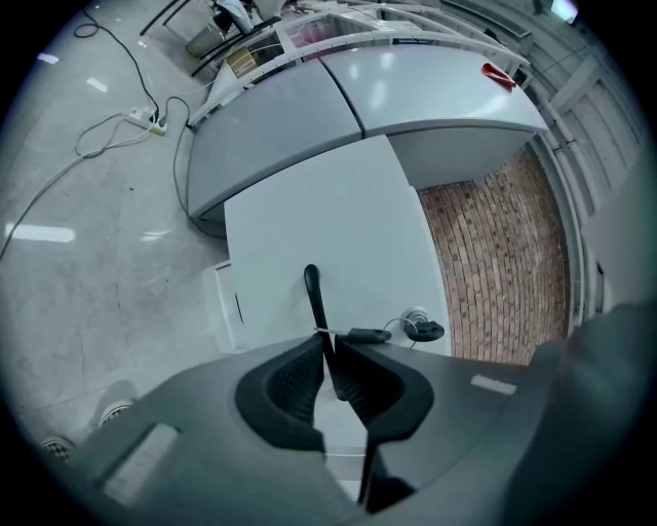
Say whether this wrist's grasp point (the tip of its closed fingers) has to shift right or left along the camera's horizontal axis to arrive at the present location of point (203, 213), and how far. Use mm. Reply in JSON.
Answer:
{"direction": "left", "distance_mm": 493}

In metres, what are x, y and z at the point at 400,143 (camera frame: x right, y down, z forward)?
(0.219, -0.356, 0.377)

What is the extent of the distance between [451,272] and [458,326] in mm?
343

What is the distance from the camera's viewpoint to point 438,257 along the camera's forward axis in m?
0.798

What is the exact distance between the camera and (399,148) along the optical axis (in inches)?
15.87

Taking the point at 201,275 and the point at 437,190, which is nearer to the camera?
the point at 201,275

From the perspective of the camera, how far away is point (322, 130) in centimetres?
33.3

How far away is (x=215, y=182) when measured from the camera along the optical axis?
16.21 inches

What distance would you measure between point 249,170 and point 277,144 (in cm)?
10.6

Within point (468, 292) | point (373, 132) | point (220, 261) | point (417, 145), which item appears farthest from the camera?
point (468, 292)

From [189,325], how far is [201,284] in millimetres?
163

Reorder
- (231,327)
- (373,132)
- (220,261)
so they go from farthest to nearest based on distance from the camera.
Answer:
(220,261), (231,327), (373,132)

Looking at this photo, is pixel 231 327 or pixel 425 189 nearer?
pixel 231 327

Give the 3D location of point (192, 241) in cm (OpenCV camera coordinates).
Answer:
(-53.9, -7.8, 50.3)

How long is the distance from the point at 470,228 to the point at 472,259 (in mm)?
190

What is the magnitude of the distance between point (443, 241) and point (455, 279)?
0.778 feet

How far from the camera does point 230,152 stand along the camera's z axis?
0.399m

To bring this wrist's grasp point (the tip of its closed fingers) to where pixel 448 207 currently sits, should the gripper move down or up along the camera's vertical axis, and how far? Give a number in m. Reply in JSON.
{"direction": "up", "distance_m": 0.387}

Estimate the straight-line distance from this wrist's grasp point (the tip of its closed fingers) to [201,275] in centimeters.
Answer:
64.5

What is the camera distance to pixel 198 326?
0.448 metres

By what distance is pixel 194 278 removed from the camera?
483 millimetres

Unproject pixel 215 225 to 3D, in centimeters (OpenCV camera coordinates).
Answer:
(-52.2, -16.7, 62.0)

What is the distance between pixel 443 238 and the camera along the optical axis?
0.791 meters

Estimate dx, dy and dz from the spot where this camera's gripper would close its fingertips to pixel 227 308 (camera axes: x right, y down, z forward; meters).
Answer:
(-0.364, 0.114, 0.374)

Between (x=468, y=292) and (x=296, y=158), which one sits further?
(x=468, y=292)

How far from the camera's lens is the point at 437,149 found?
1.346 ft

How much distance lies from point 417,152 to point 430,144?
0.177 ft
